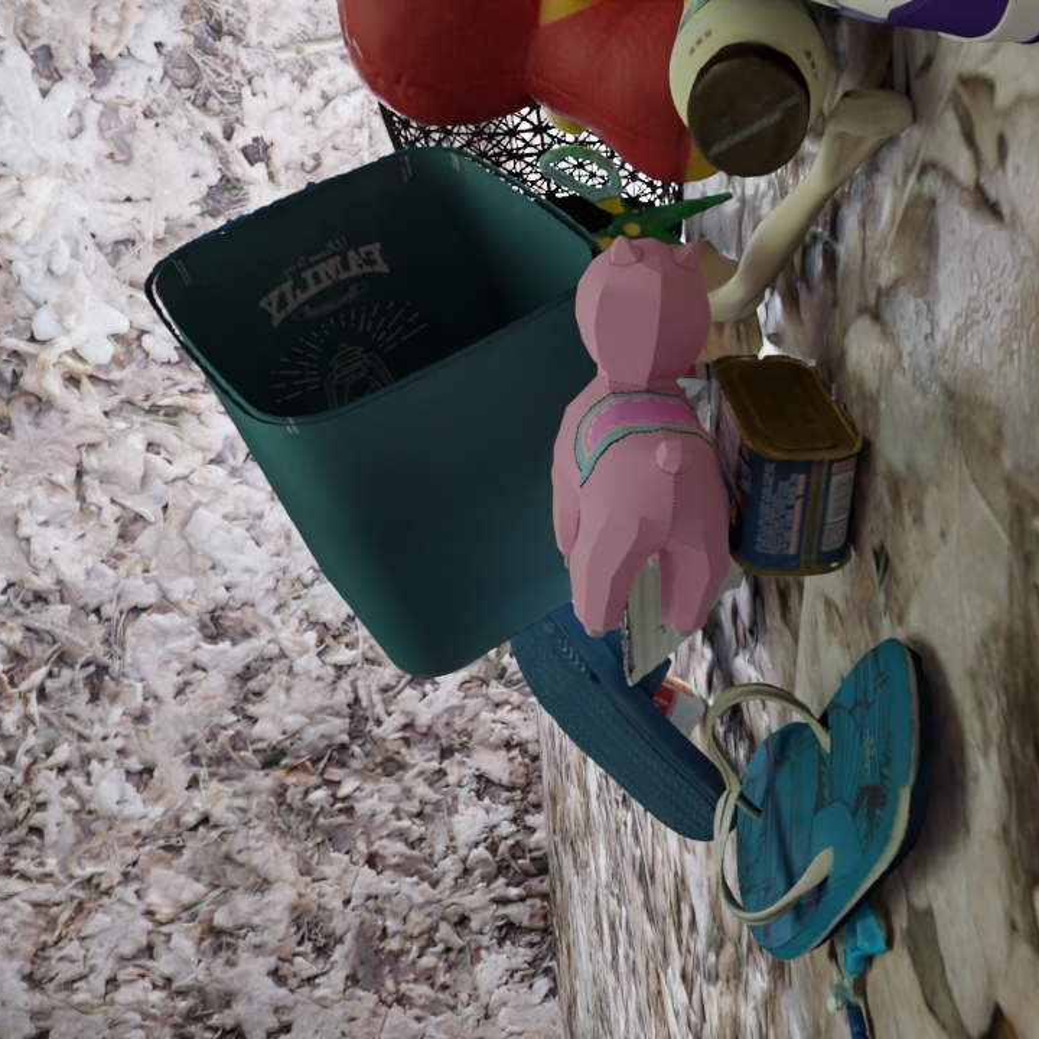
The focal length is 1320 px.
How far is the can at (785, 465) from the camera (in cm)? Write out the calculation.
Opposite edges: (783, 354), (783, 576)
True span parallel to the image plane ~ 9.7 cm
Span in pixels = 576 - 354 = 222 px
Depth = focal length * true span / span in pixels = 1320 * 9.7 / 222 = 57.7 cm
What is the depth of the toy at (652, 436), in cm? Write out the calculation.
Opposite edges: (659, 242), (674, 630)
True span parallel to the image plane ~ 16.6 cm
Span in pixels = sqrt((674 - 659)**2 + (630 - 242)**2) = 388 px
Depth = focal length * true span / span in pixels = 1320 * 16.6 / 388 = 56.5 cm
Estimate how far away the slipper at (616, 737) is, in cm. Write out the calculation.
Opposite edges: (512, 639), (712, 839)
True span parallel to the image plane ~ 18.4 cm
Span in pixels = sqrt((712 - 512)**2 + (839 - 639)**2) = 283 px
Depth = focal length * true span / span in pixels = 1320 * 18.4 / 283 = 85.8 cm
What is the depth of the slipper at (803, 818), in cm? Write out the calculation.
Opposite edges: (894, 638), (774, 958)
True span parallel to the image plane ~ 15.3 cm
Span in pixels = sqrt((894 - 774)**2 + (958 - 638)**2) = 342 px
Depth = focal length * true span / span in pixels = 1320 * 15.3 / 342 = 59.1 cm
